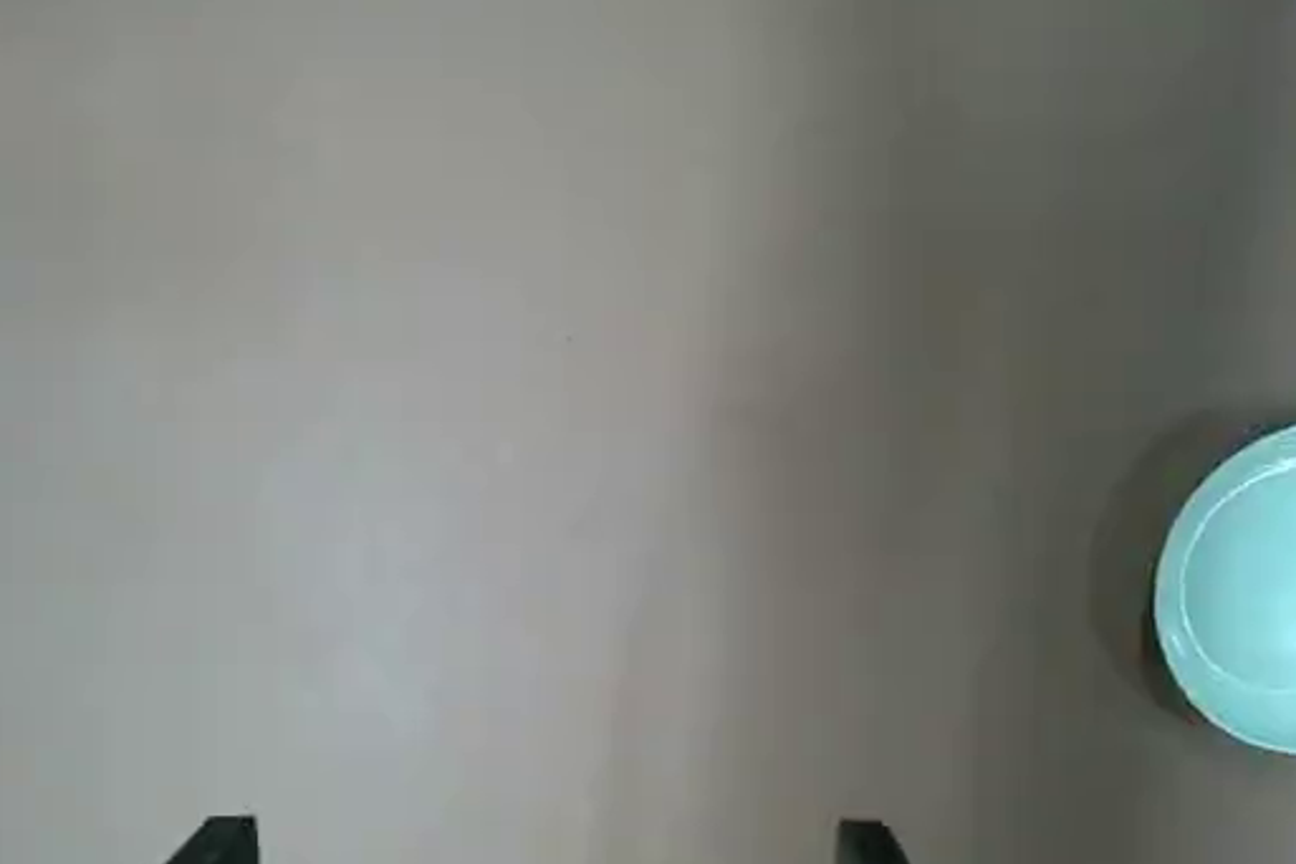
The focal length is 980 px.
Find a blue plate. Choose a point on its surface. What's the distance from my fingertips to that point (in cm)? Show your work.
Where the fingertips would meet: pixel (553, 834), depth ~ 15.6 cm
Blue plate: pixel (1284, 572), depth ~ 57.8 cm
Ahead = object depth - fingertip depth = 57.8 - 15.6 = 42.2 cm
Right of the fingertips ~ 41.3 cm
Down from the fingertips ~ -1.8 cm
Total distance = sqrt(ahead**2 + right**2 + down**2) = sqrt(42.2**2 + 41.3**2 + (-1.8)**2) = 59.1 cm
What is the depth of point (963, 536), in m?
0.587
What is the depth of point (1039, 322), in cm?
56.9
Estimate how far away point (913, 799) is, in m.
0.611
